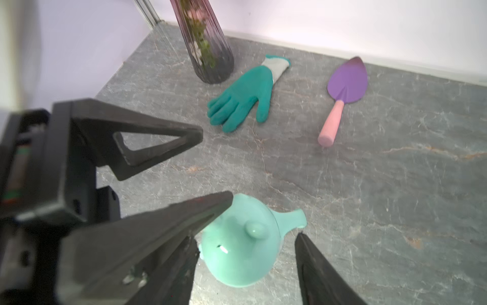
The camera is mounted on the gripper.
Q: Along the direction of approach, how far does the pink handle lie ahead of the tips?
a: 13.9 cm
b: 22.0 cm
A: b
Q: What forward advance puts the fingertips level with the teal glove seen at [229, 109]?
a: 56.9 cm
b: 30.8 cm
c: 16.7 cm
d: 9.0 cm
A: b
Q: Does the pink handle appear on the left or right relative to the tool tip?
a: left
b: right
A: b
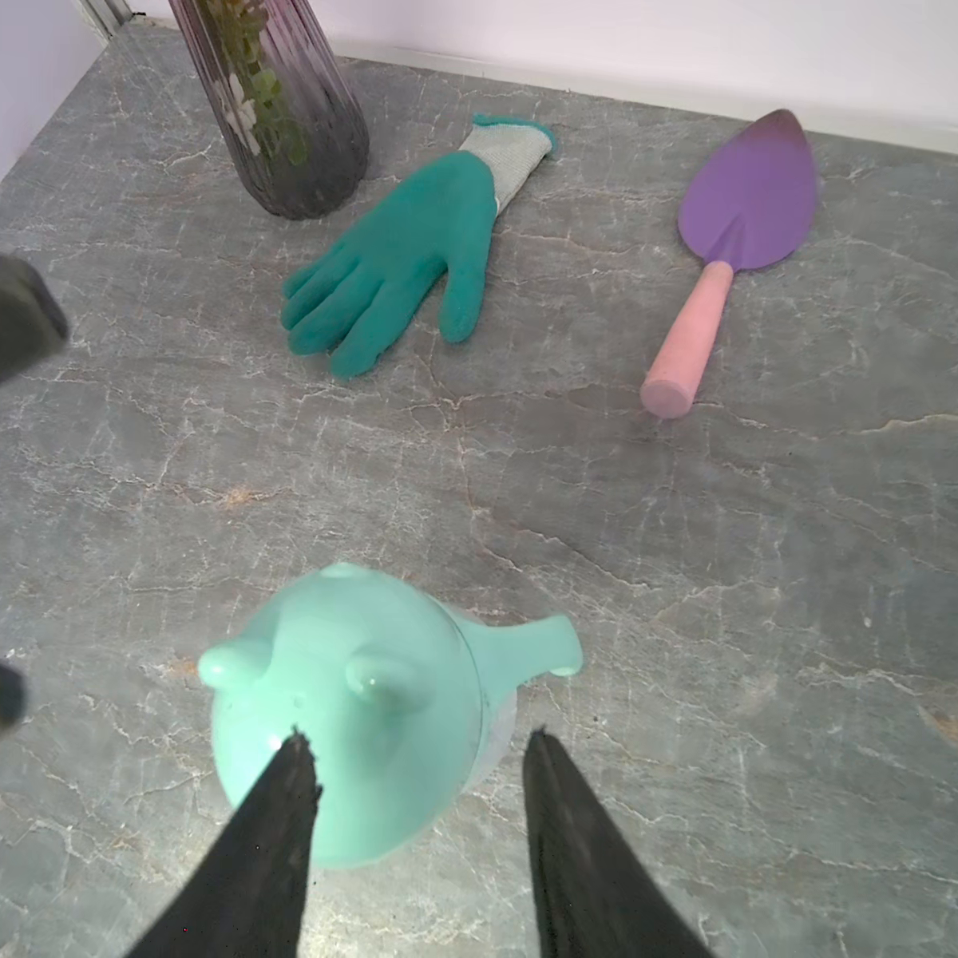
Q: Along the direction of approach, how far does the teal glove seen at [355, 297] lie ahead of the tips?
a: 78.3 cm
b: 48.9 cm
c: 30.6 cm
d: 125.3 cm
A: c
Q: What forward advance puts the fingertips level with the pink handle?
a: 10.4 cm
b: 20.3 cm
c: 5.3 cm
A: b
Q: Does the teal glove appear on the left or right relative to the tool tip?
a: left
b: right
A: a
